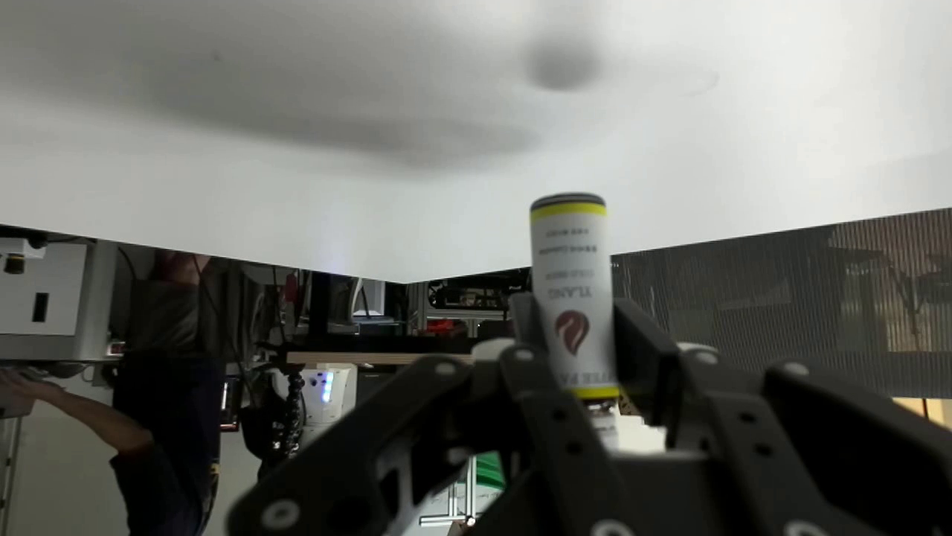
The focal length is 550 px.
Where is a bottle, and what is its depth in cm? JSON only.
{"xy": [573, 295], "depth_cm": 15.2}
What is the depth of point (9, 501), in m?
3.359
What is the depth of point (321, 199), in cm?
25.6
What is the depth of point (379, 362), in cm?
122.0
